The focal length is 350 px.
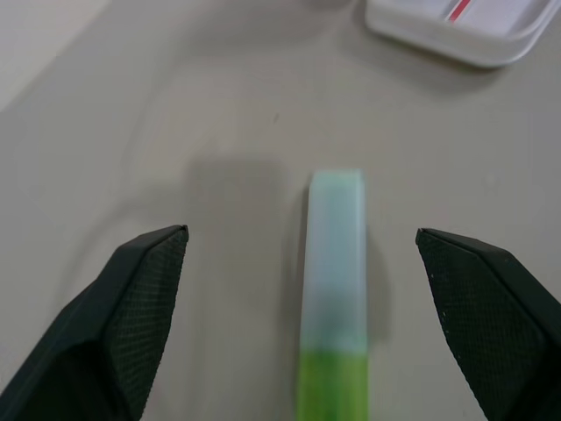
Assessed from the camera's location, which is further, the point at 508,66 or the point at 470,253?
the point at 508,66

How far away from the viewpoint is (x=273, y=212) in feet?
0.554

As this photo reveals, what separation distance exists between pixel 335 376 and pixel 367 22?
0.624 feet

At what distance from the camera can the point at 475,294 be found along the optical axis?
7.4 centimetres

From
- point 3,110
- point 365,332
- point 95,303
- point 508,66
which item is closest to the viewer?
point 95,303

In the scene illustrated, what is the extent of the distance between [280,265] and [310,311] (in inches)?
1.13

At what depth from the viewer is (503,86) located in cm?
16.9

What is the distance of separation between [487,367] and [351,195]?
91 mm

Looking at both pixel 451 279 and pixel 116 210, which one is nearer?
pixel 451 279

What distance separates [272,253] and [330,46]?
0.132 meters

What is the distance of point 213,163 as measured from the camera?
0.191 metres

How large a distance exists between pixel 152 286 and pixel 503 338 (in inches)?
2.85

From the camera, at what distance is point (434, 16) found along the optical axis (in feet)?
0.614

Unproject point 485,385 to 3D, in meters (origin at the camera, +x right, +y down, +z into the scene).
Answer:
(0.043, 0.036, 0.070)

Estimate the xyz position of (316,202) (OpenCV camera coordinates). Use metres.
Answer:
(0.017, -0.005, 0.155)

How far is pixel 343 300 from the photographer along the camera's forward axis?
0.431ft

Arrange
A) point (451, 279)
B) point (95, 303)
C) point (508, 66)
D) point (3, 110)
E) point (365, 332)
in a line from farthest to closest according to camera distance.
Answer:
point (3, 110)
point (508, 66)
point (365, 332)
point (451, 279)
point (95, 303)

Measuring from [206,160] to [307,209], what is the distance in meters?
0.067

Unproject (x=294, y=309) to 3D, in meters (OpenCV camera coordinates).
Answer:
(0.007, 0.041, 0.146)

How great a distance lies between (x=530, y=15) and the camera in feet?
0.579

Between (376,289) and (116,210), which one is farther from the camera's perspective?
(116,210)

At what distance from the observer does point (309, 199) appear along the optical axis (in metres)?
0.159

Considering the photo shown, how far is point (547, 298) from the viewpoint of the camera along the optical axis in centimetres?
6.3
